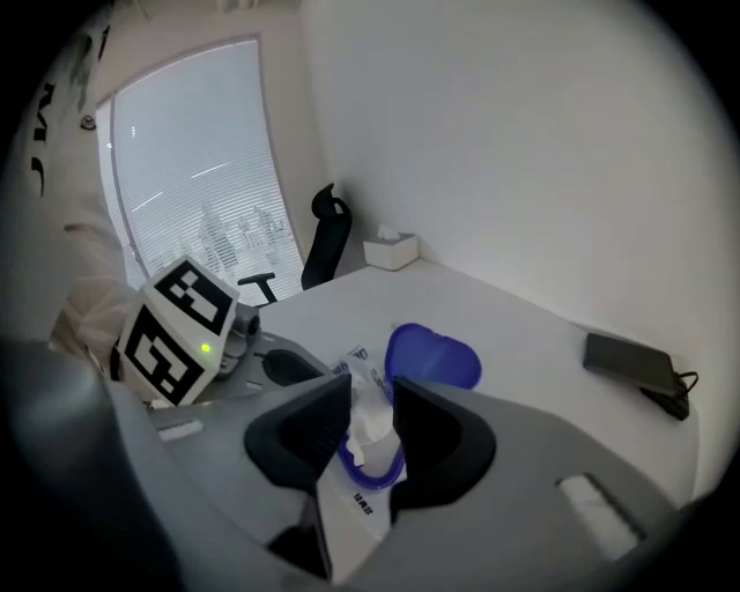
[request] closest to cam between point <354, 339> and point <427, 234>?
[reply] point <354, 339>
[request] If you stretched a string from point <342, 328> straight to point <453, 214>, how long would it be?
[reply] about 343 millimeters
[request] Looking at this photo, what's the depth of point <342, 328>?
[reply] about 308 millimeters
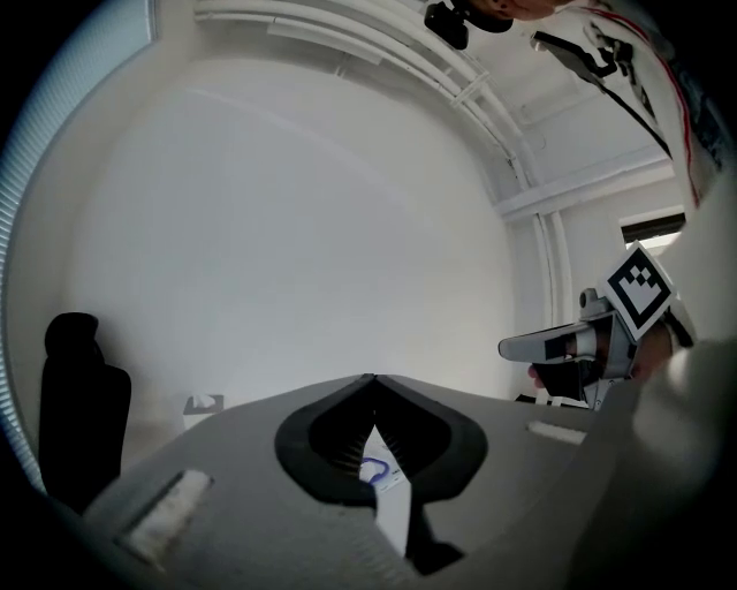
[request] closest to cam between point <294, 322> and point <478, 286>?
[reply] point <294, 322>
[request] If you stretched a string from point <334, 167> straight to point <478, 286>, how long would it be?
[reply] about 1076 millimeters
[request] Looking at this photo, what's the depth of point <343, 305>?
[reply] about 609 millimeters
